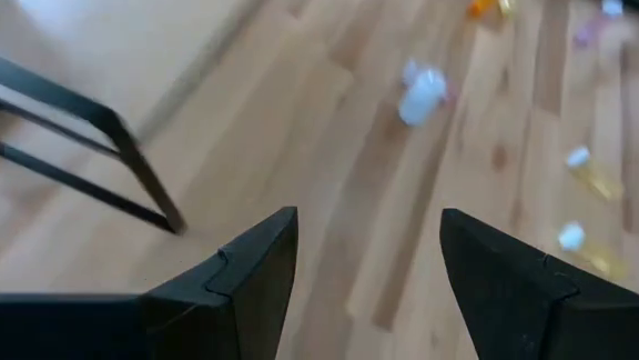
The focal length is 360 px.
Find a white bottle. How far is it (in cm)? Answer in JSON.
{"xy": [426, 92], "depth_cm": 36.2}
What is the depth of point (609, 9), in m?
0.481
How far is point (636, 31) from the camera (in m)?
0.571
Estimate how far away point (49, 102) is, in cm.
15.6
